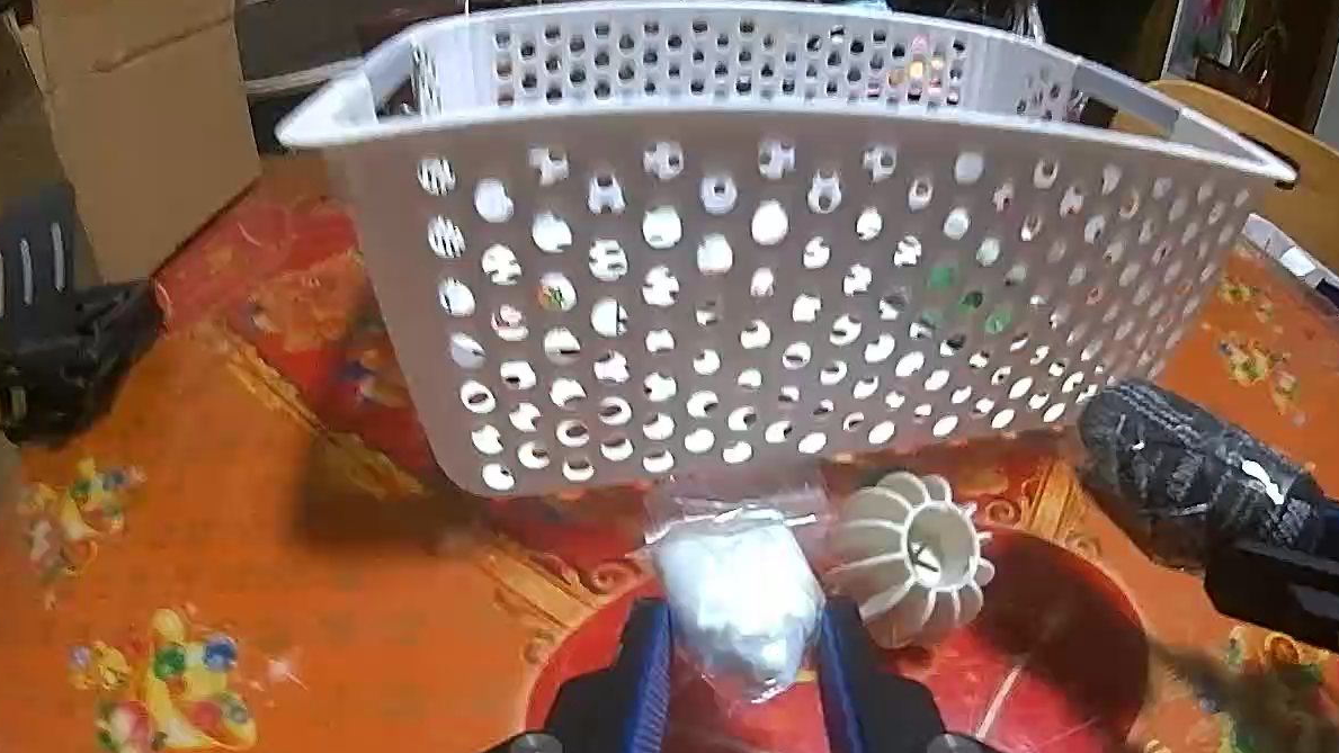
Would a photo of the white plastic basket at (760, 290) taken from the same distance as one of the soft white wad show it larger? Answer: Yes
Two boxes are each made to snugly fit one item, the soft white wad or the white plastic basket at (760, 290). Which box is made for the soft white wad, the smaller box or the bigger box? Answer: The smaller box
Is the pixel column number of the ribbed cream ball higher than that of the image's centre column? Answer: Yes
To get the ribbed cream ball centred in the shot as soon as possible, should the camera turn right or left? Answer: Right
